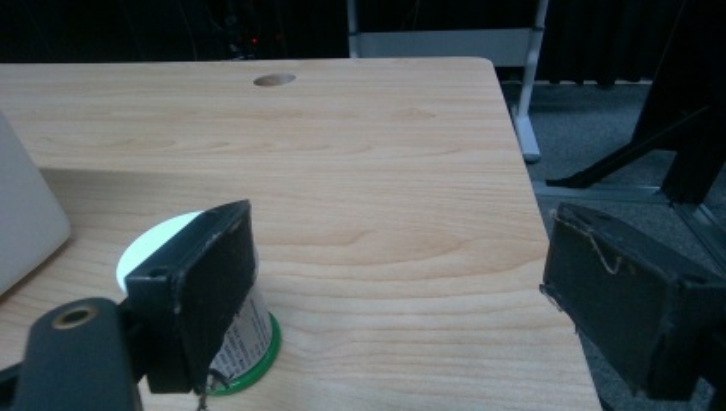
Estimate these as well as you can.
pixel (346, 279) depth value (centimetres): 17.6
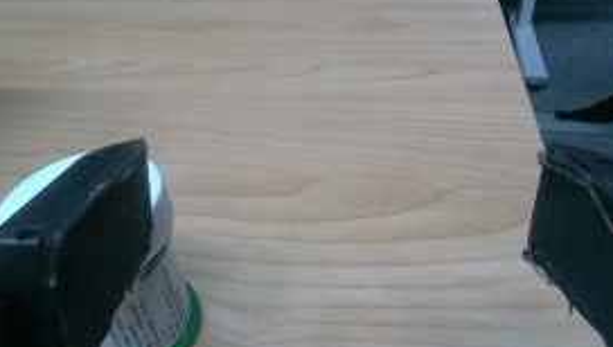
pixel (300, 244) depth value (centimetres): 17.6
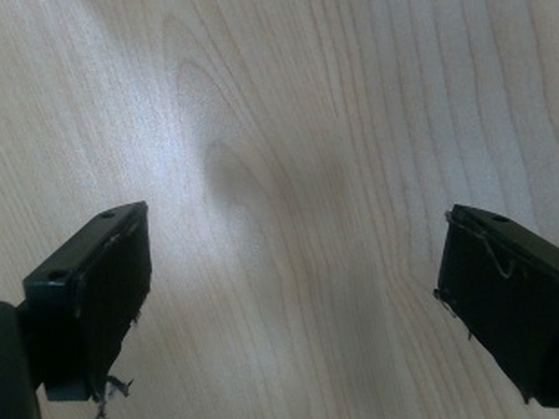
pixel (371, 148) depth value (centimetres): 14.1
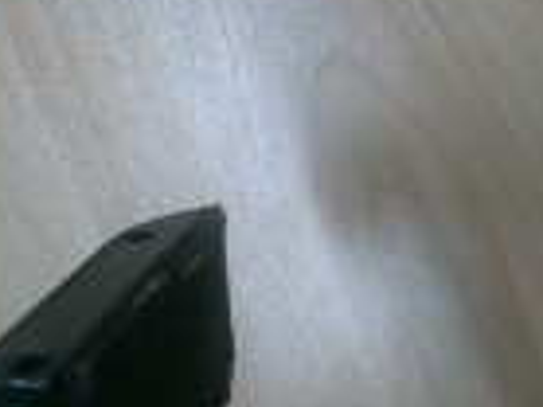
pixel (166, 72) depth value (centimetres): 14.0
